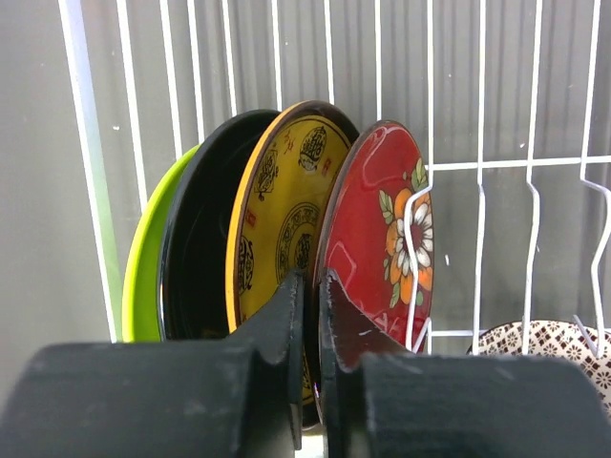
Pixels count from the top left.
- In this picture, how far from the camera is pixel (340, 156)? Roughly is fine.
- 198 millimetres
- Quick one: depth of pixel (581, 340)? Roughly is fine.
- 224 millimetres
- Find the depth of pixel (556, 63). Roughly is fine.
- 234 millimetres
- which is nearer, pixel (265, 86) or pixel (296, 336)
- pixel (296, 336)
